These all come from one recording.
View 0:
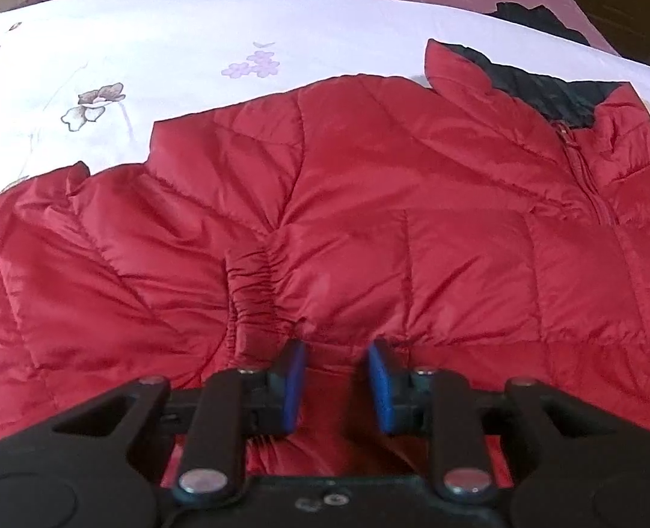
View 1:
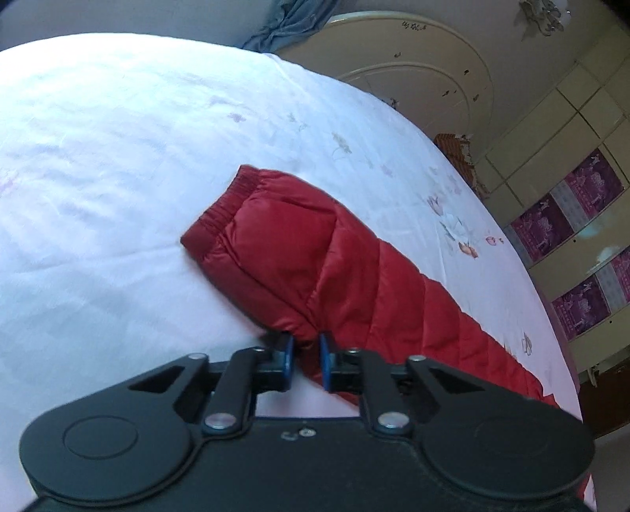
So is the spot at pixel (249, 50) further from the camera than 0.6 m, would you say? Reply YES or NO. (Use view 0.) NO
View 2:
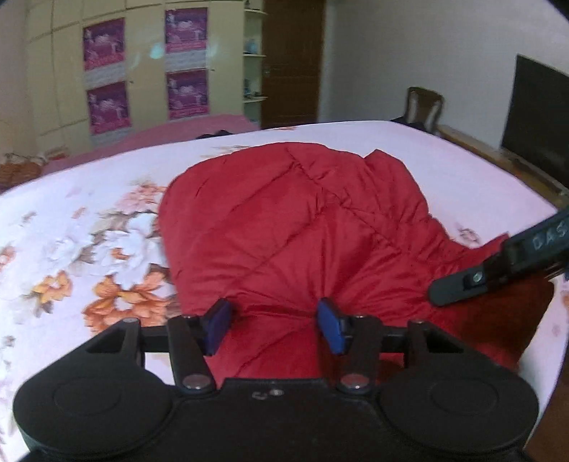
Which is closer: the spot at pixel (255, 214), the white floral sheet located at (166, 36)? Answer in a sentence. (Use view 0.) The spot at pixel (255, 214) sits closer.
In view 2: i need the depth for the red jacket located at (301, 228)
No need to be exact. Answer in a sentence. It's about 0.17 m away.
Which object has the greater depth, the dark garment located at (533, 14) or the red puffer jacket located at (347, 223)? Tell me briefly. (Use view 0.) Farther: the dark garment
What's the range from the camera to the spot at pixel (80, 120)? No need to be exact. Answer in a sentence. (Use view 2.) That's 1.68 m.
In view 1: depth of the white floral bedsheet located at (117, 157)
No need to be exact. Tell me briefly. Roughly 0.14 m from the viewpoint.
